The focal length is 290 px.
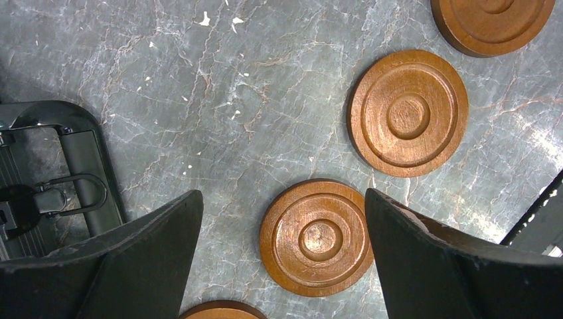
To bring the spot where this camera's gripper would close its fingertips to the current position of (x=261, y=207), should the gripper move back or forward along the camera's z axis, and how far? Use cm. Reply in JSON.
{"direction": "forward", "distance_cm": 10.6}

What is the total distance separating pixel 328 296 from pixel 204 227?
137 millimetres

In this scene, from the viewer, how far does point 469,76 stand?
10.22 inches

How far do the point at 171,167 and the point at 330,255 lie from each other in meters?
0.160

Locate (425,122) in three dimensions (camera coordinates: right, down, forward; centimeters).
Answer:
(12.4, -3.4, 25.4)

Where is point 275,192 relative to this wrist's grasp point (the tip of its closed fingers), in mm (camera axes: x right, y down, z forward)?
(-8, 10, 105)

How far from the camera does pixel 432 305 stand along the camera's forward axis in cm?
8.1

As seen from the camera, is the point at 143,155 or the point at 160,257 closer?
the point at 160,257

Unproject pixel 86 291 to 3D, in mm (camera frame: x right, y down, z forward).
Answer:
(-44, 29, 63)

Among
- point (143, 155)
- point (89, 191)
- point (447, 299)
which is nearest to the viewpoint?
point (447, 299)

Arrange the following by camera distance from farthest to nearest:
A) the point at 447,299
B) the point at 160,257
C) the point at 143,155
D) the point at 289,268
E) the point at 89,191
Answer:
the point at 289,268 → the point at 143,155 → the point at 89,191 → the point at 160,257 → the point at 447,299

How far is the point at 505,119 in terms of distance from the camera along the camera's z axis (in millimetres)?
271

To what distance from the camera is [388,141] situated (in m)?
0.251

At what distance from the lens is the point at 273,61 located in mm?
237

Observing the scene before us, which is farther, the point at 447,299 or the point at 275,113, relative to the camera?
the point at 275,113

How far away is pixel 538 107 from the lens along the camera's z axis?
0.273 meters

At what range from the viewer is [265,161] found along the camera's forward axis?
0.249 metres

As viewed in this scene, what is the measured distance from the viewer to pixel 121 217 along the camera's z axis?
0.228 metres

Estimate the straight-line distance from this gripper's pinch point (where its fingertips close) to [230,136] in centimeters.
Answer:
11.0

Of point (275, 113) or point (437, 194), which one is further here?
point (437, 194)

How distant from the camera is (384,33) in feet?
0.802

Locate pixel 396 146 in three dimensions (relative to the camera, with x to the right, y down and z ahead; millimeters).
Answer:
(97, -12, 252)

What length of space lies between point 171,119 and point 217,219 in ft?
0.307

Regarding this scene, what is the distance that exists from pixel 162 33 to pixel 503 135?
31.9 cm

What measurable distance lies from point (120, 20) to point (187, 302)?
24.3 cm

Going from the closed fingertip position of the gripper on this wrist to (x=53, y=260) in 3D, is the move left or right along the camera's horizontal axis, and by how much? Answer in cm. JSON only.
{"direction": "left", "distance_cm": 5.0}

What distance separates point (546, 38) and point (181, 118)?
33.6 cm
